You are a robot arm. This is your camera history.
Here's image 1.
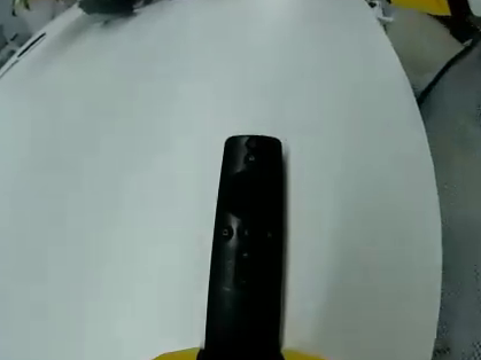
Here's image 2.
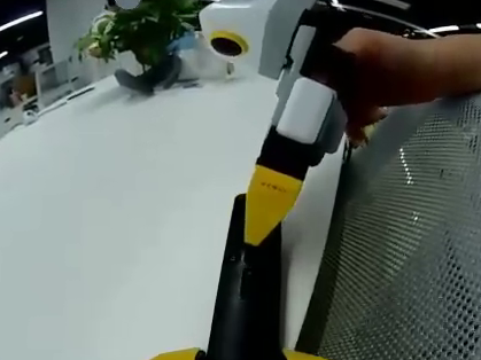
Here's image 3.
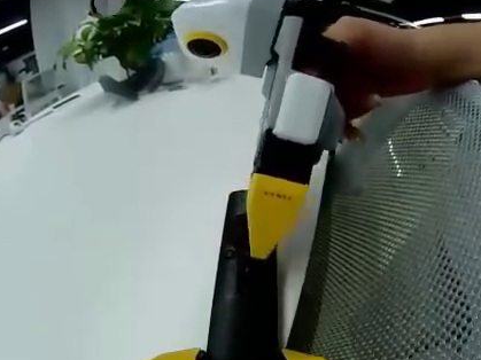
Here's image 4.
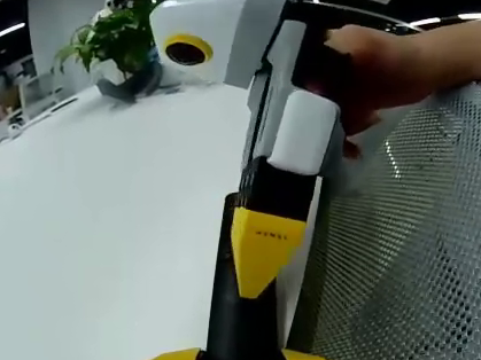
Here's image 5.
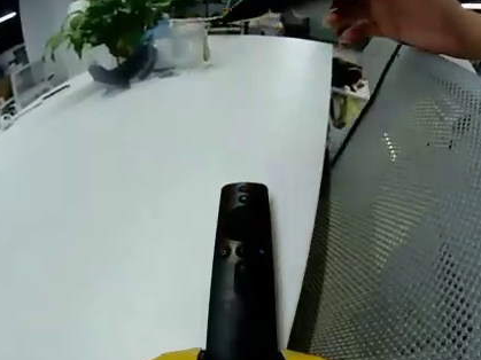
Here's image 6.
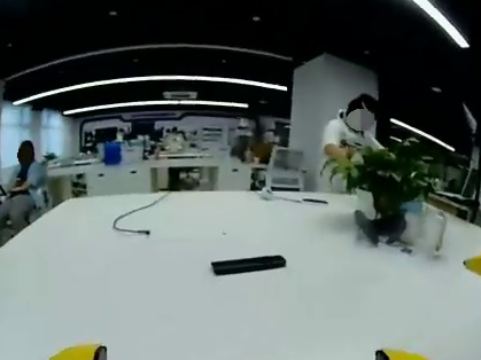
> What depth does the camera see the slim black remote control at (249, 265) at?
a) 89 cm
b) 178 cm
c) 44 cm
c) 44 cm
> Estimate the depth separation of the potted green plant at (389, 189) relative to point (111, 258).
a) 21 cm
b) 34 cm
a) 21 cm
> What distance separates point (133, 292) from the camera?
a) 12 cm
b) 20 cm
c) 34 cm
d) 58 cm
c) 34 cm
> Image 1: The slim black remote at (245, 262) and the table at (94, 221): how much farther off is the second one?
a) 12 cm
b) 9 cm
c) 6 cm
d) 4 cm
d) 4 cm
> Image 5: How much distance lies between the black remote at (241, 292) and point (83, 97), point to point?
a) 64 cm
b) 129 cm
a) 64 cm
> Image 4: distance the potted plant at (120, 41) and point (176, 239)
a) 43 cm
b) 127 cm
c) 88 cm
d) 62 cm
d) 62 cm
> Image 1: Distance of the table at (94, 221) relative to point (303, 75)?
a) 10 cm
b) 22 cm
b) 22 cm
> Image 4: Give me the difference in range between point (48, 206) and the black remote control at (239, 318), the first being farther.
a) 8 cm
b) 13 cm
b) 13 cm
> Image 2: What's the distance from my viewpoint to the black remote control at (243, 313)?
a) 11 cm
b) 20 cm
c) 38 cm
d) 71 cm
a) 11 cm
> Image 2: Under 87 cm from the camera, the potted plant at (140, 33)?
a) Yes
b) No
a) Yes
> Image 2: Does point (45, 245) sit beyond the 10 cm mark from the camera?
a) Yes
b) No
a) Yes
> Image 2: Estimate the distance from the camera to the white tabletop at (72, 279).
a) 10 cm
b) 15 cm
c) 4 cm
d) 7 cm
b) 15 cm
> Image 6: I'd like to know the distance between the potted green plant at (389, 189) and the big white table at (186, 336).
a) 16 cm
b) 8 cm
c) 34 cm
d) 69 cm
d) 69 cm
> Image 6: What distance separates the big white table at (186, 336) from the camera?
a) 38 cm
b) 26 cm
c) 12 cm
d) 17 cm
b) 26 cm
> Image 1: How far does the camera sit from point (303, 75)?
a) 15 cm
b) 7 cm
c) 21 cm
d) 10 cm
c) 21 cm
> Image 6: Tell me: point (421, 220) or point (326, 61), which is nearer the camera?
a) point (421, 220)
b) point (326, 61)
a) point (421, 220)
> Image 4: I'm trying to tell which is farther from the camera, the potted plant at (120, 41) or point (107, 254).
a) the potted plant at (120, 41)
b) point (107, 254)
a) the potted plant at (120, 41)
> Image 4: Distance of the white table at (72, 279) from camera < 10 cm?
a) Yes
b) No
b) No
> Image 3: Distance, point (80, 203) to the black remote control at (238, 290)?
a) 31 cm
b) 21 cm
b) 21 cm
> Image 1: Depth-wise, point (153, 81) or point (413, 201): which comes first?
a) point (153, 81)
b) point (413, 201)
b) point (413, 201)
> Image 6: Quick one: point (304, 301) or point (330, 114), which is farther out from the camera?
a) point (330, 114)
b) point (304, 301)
a) point (330, 114)
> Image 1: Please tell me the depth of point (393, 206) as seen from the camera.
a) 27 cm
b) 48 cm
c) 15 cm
c) 15 cm
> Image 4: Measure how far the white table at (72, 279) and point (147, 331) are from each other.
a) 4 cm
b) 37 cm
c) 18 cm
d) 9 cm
d) 9 cm
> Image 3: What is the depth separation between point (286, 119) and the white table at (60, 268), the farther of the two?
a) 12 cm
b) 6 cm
b) 6 cm
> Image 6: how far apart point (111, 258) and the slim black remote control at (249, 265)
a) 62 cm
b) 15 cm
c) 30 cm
c) 30 cm
